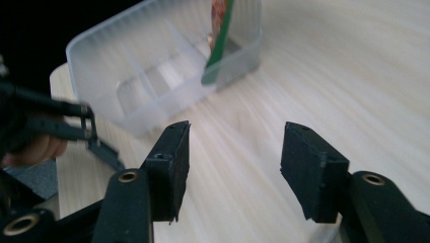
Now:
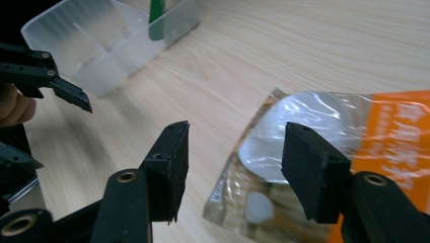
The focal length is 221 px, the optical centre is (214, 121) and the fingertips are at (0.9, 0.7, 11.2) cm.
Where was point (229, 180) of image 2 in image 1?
out of view
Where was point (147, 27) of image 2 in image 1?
[202, 74]
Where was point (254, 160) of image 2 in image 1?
out of view
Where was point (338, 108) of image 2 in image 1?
out of view
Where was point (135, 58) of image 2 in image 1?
[181, 101]
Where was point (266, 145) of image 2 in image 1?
out of view
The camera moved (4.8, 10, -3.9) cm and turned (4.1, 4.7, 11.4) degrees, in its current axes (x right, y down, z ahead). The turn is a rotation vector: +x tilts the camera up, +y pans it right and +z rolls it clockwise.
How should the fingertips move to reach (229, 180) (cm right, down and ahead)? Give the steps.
Same point in image 1: out of view, so can't triangulate
Depth ≈ 17.5 cm
Right of the camera = (x − centre x) × depth ÷ focal length = (229 − 214) × 17.5 ÷ 221 = 1.2 cm
Down from the camera = (y − centre y) × depth ÷ focal length = (180 − 121) × 17.5 ÷ 221 = 4.7 cm
Offset = (right, down, depth) − fingertips = (1.2, 4.7, 17.5) − (0.9, 0.7, 11.2) = (0.3, 4.0, 6.3) cm
Between the fingers? no
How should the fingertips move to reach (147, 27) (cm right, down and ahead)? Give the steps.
Same point in image 1: (202, 74)
Lens distortion: small
With the camera's turn undone = (202, 74) rotated by (-4.1, -4.7, -11.4) degrees = (177, 95)
Shift in y = 95 − 27 = 68 px
Pixels from centre = 95 − 121 = -26 px
Depth = (focal length × move down − pixels from centre × move ahead) ÷ shift = (221 × 10 − (-26) × (-3.9)) ÷ 68 = (2210 − 101.4) ÷ 68 = 2108.6 ÷ 68 = 31.0 cm
Right of the camera = (x − centre x) × depth ÷ focal length = (147 − 214) × 31.0 ÷ 221 = -9.4 cm
Down from the camera = (y − centre y) × depth ÷ focal length = (27 − 121) × 31.0 ÷ 221 = -13.2 cm
Offset = (right, down, depth) − fingertips = (-9.4, -13.2, 31.0) − (0.9, 0.7, 11.2) = (-10.3, -13.9, 19.8) cm
Between the fingers? no
